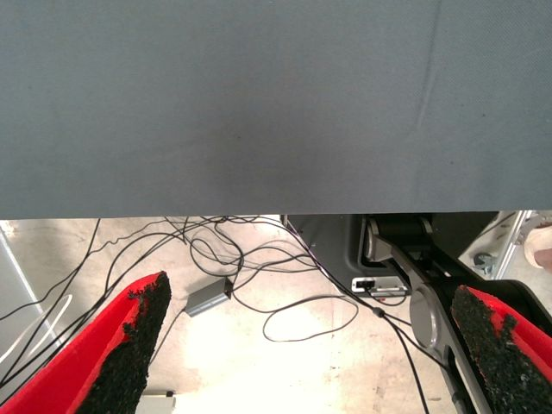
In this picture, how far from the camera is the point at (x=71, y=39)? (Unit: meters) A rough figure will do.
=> approx. 0.20 m
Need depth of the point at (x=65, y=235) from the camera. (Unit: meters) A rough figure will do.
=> approx. 1.29 m
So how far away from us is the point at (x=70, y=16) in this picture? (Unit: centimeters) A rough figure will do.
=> approx. 20 cm
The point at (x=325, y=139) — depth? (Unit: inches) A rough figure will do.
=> approx. 9 in
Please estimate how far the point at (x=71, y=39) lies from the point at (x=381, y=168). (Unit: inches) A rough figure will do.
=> approx. 9 in
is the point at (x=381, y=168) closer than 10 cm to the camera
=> no
